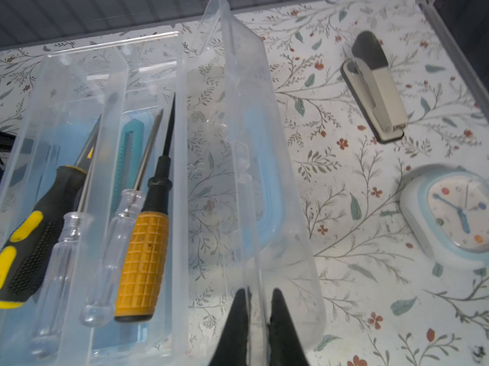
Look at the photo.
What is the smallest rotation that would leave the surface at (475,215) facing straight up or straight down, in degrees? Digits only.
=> 1
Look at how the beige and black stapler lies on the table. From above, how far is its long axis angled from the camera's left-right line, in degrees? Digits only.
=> 76
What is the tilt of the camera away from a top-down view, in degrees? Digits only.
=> 24
